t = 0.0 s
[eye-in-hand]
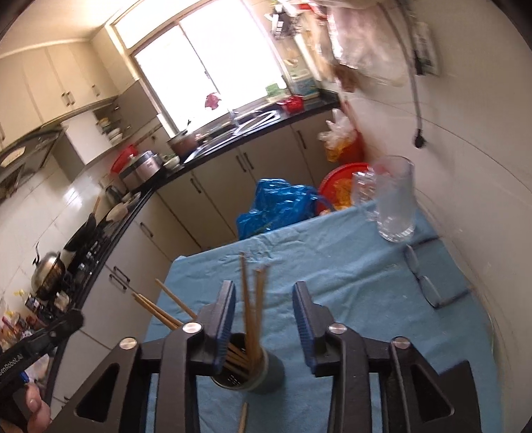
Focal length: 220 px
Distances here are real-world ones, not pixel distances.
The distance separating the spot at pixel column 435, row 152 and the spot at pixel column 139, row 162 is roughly 1674 millimeters.
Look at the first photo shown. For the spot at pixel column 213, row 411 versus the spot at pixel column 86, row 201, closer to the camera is the spot at pixel column 213, row 411.
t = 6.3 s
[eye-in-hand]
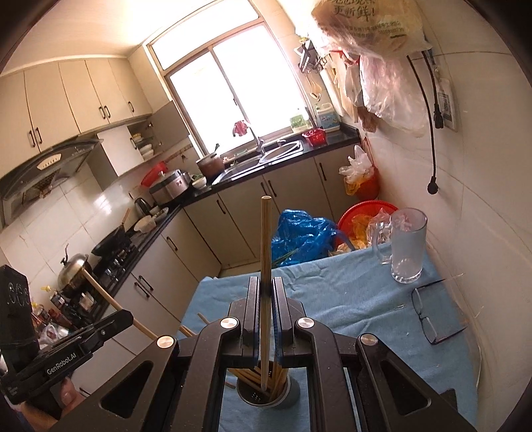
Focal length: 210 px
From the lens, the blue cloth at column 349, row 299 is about 405 millimeters away.
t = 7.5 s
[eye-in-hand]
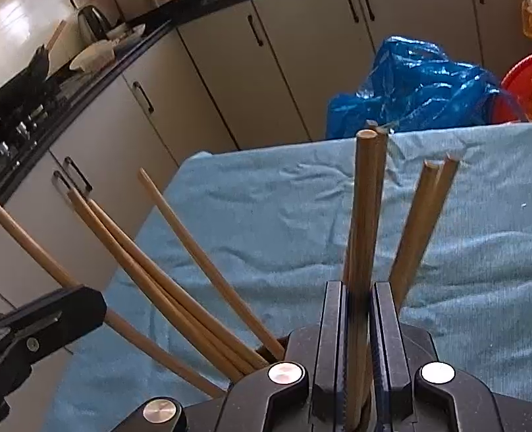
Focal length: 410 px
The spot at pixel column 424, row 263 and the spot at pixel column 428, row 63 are 506 millimeters apart.
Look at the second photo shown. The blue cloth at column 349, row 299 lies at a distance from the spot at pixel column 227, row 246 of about 1441 millimeters.
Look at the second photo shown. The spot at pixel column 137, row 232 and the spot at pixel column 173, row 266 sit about 427 millimeters from each other.
